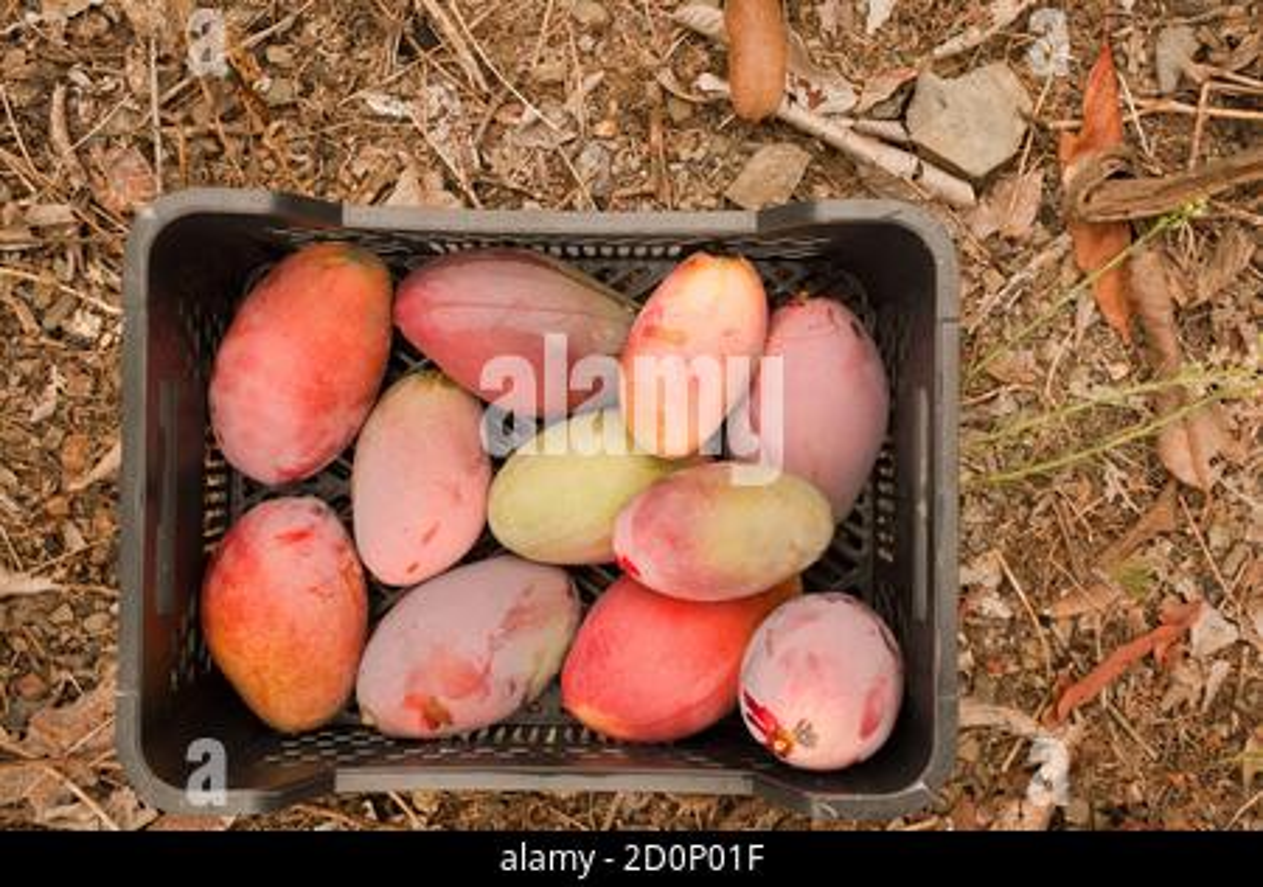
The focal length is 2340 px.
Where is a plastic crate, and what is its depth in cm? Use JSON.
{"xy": [534, 742], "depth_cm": 142.9}
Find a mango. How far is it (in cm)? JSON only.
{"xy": [301, 363], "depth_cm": 137.0}
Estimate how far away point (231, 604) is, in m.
1.378
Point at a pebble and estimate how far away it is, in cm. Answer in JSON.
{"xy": [969, 119], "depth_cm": 155.8}
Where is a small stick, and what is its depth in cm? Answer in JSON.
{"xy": [865, 150], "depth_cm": 155.1}
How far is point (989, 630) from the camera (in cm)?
156.7
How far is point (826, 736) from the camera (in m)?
1.329
